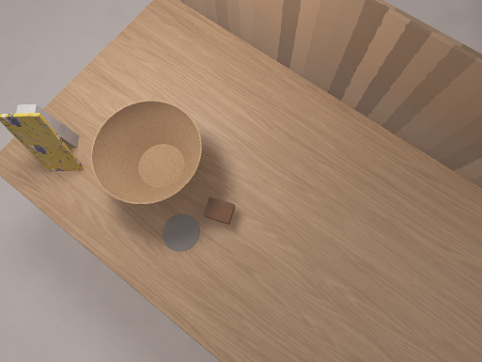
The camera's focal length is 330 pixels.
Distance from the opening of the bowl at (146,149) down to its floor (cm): 12.4cm
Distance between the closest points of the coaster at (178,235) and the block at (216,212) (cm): 2.3cm
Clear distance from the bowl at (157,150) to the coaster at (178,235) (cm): 6.4cm
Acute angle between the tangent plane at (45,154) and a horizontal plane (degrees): 73 deg
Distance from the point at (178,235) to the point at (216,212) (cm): 11.5cm
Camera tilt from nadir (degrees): 14 deg
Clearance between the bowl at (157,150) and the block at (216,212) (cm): 6.8cm
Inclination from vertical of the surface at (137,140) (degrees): 32 deg
